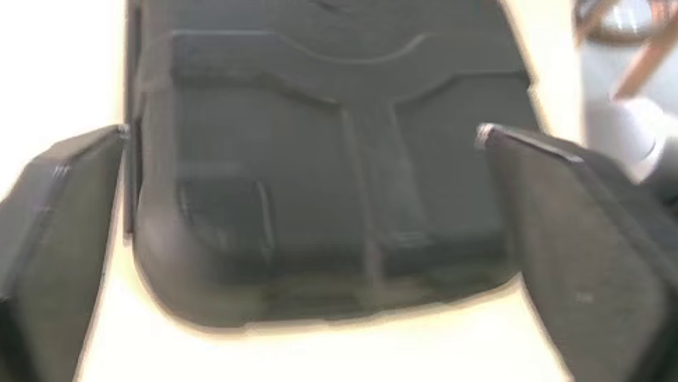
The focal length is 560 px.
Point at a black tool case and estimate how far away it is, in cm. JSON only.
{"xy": [322, 59], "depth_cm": 17.9}
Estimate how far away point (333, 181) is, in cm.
15.8
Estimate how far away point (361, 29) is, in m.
0.18
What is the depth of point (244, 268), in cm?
14.5
